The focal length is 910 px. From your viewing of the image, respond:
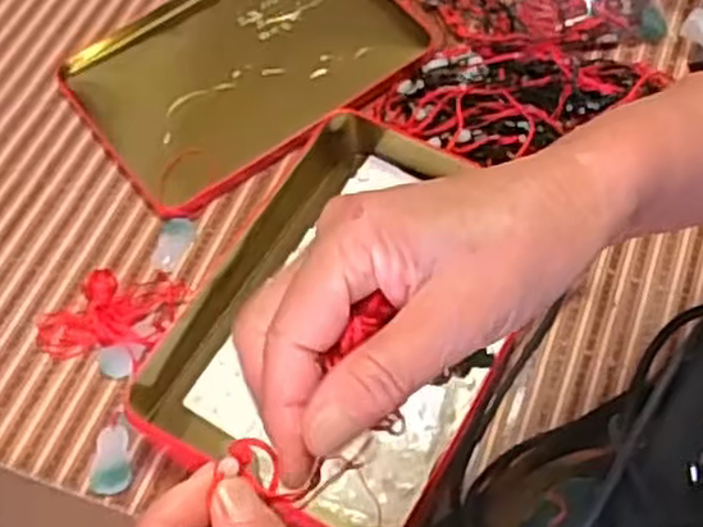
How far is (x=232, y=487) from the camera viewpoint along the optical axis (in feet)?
0.91

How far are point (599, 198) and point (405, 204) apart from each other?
0.209 ft

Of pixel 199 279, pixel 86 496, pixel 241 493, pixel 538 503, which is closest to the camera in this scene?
pixel 241 493

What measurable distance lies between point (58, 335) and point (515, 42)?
37.5 cm

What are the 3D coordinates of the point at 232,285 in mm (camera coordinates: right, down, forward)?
(-77, 14, 613)

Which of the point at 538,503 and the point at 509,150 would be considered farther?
the point at 509,150

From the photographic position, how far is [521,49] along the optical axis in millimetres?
656

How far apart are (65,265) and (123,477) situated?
0.16 m

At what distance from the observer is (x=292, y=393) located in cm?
28.1

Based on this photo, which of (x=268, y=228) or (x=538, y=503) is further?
(x=268, y=228)

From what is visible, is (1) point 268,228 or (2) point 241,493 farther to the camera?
(1) point 268,228

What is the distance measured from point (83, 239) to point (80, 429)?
0.14 meters

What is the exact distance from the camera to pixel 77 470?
0.57 metres

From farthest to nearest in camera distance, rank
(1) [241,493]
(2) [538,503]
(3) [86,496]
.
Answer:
(3) [86,496] → (2) [538,503] → (1) [241,493]

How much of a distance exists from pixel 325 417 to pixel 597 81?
0.43 metres

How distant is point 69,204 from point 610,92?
1.271 feet

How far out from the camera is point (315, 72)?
0.69m

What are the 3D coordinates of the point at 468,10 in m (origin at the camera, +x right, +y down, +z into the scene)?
(0.091, -0.197, 0.698)

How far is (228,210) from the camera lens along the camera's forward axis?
64.5 cm

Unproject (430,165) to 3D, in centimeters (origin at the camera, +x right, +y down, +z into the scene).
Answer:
(5.5, -6.7, 62.1)

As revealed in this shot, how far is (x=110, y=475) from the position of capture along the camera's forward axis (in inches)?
22.14

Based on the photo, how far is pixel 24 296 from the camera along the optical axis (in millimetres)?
634

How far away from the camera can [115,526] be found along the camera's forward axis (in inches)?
21.65
